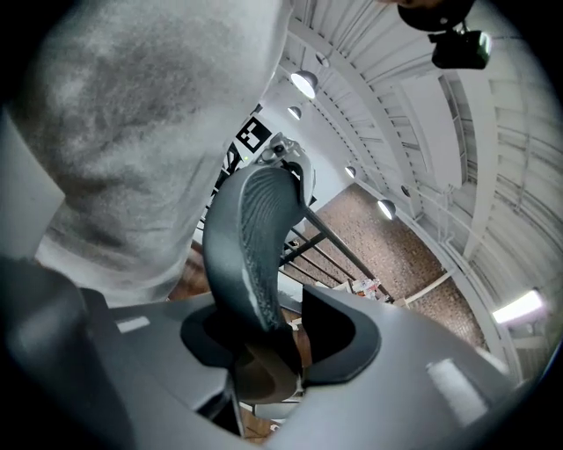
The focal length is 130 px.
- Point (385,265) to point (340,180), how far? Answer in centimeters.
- I'd say 416.8 centimeters.
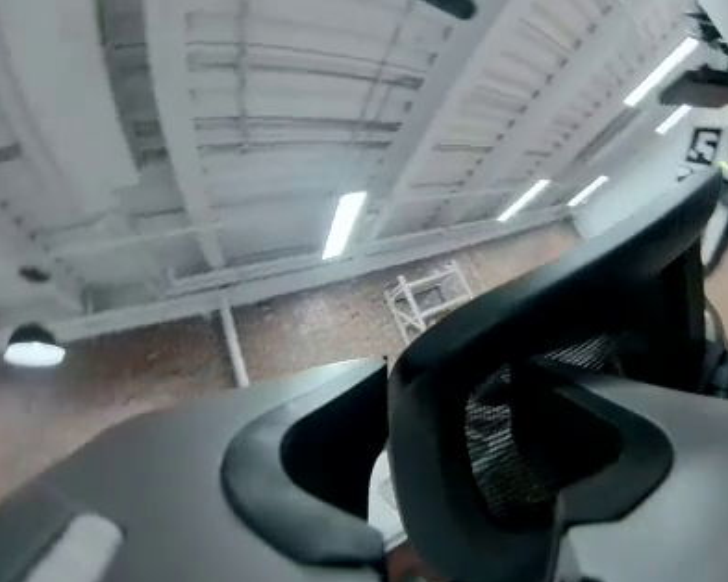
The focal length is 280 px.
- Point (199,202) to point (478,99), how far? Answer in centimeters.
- I'd say 265.5 centimeters.
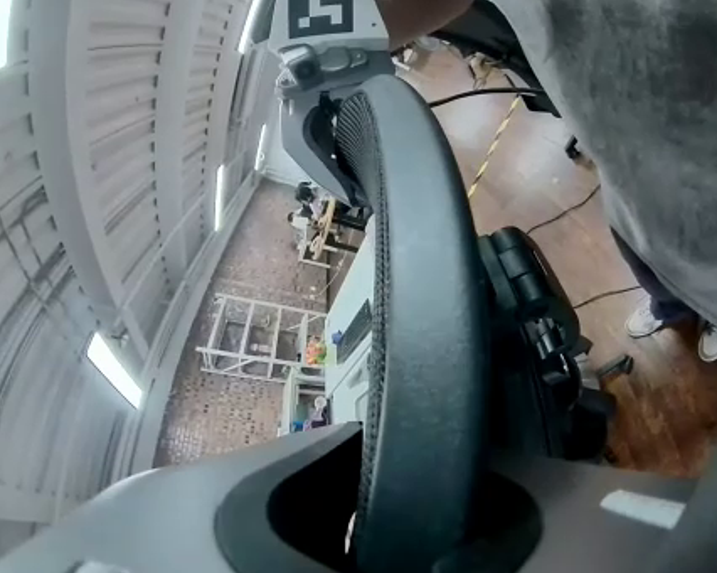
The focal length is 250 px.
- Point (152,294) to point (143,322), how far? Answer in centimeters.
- I'd say 41.1 centimeters.
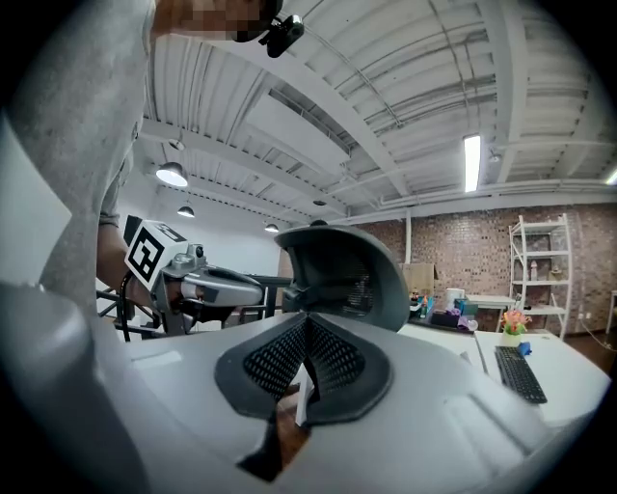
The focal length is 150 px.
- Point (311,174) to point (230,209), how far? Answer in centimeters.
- I'd say 377.1 centimeters.
